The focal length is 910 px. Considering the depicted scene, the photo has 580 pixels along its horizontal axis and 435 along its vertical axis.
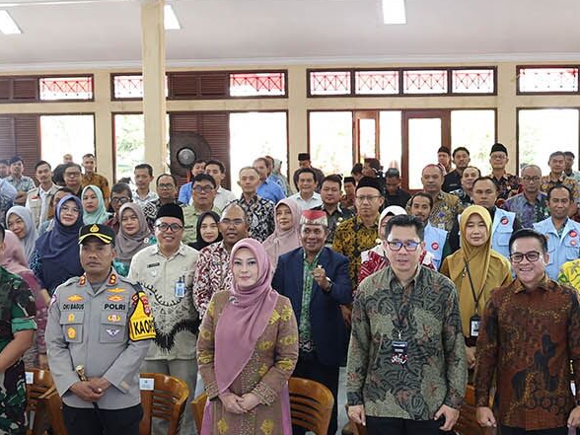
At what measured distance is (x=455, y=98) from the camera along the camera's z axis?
1453 cm

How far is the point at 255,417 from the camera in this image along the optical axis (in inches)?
167

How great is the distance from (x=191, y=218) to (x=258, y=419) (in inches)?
144

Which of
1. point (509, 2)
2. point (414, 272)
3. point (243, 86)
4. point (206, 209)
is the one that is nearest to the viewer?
point (414, 272)

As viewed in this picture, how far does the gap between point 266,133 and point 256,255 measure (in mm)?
11202

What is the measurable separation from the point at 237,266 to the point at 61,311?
0.95 m

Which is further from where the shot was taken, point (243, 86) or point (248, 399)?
point (243, 86)

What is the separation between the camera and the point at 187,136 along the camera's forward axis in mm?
14905

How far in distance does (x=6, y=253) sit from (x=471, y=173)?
5.06 m

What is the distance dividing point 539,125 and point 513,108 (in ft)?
1.67

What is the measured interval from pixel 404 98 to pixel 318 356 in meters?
9.92

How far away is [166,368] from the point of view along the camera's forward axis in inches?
214

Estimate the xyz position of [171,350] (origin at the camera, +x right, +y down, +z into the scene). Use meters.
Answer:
(-0.69, 0.78, 5.37)

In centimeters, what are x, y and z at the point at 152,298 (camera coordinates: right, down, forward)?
(-80, 47, 536)

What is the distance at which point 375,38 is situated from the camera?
14.0 metres

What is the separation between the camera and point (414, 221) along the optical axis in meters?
4.05

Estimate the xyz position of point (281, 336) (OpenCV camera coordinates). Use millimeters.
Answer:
(-37, 554, 4261)

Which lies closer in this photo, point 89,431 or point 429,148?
point 89,431

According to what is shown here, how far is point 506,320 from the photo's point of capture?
4.16m

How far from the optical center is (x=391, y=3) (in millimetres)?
12883

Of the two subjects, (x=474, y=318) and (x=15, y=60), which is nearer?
(x=474, y=318)

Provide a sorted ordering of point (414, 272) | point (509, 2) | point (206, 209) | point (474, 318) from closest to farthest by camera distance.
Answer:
1. point (414, 272)
2. point (474, 318)
3. point (206, 209)
4. point (509, 2)

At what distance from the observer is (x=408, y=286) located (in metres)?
4.15
